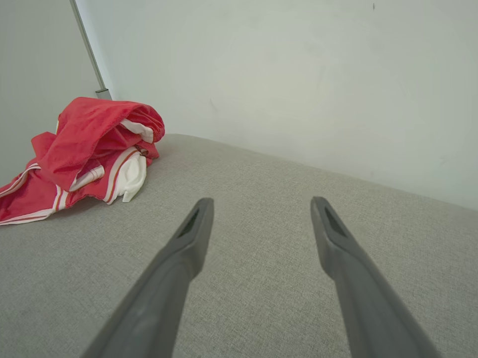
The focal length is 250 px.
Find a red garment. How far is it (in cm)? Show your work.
Location: (109, 131)
Edge pixels: (18, 223), (140, 103)
Size in the image = sqrt((140 - 18)^2 + (223 - 103)^2) = 171 px
Actual size ≈ 23.6 cm
Distance from the camera = focal length * actual size / size in the image = 250 * 23.6 / 171 = 34.5 cm
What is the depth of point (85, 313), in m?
0.217
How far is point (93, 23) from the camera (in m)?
0.764
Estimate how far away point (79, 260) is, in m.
0.262
